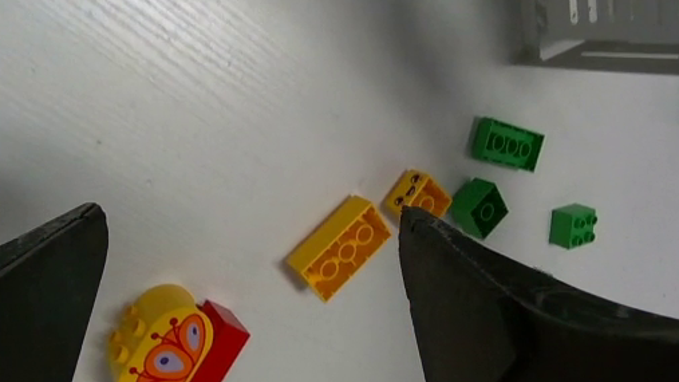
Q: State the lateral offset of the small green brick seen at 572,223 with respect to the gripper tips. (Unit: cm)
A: right 26.1 cm
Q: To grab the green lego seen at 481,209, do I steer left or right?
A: right
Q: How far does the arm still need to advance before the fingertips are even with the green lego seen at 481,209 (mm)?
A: 133 mm
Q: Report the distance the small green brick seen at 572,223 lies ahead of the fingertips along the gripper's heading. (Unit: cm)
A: 15.8 cm
